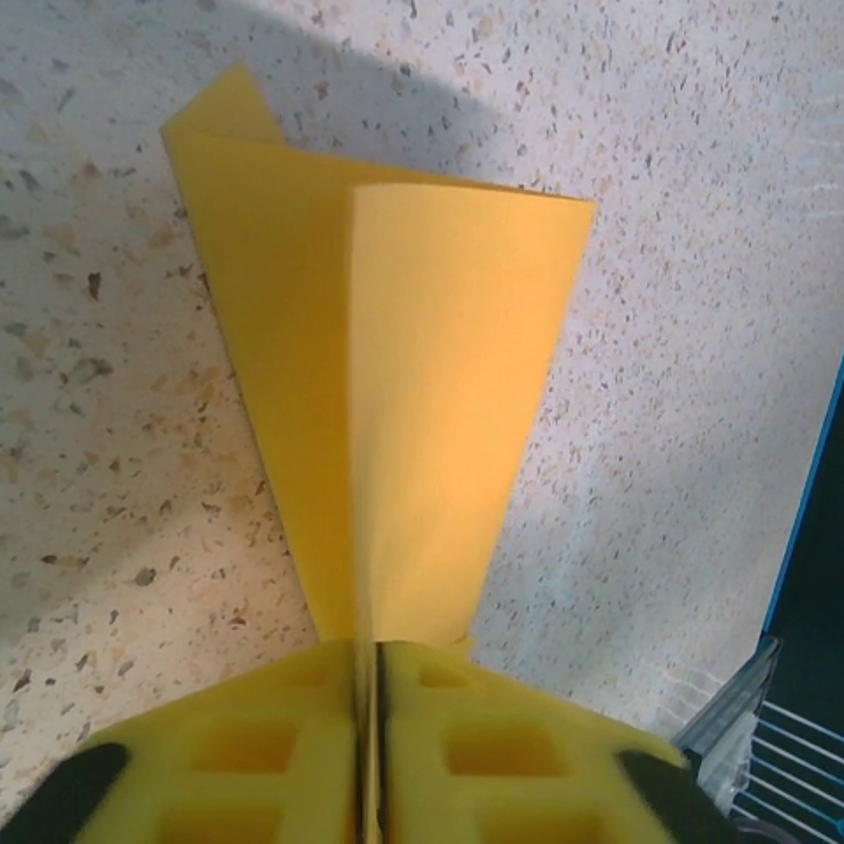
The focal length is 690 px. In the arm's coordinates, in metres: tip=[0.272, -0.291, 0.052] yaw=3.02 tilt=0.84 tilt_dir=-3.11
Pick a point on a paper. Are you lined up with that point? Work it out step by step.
Paper: at (400, 370)
Spot straight below the gripper: (198, 559)
Gap right in the picture: about 0.037 m
Gap up in the picture: about 0.029 m
Picture right, in the arm's axes = (cos(yaw), sin(yaw)) = (cos(3.02), sin(3.02)) = (-0.993, 0.121)
Picture up, in the arm's axes = (-sin(yaw), cos(yaw)) = (-0.121, -0.993)
Move = gap right * picture right + gap up * picture up = 0.037 * (-0.993, 0.121) + 0.029 * (-0.121, -0.993) = (-0.040, -0.024) m
New position = tip + move = (0.272, -0.291) + (-0.040, -0.024) = (0.232, -0.315) m
Distance to move = sqrt((-0.040)^2 + (-0.024)^2) = 0.047 m
Lined up (within 0.02 m)? 0.047 >= 0.02, so no
